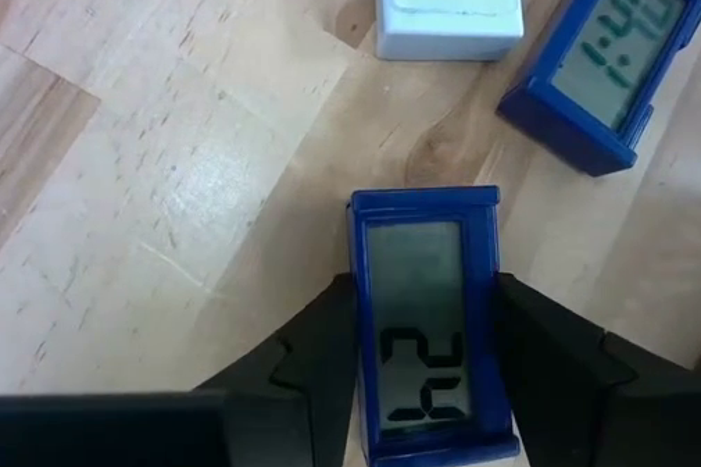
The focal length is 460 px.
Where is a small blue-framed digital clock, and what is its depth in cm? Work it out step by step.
Location: (626, 18)
Edge pixels: (550, 22), (661, 80)
Size in pixels = sqrt((661 - 550)^2 + (80 - 22)^2) = 125 px
True size: about 3.3 cm
Depth = focal length * true size / size in pixels = 460 * 3.3 / 125 = 12.1 cm
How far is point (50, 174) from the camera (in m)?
0.10
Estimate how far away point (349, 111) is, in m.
0.12
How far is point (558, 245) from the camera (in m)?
0.12
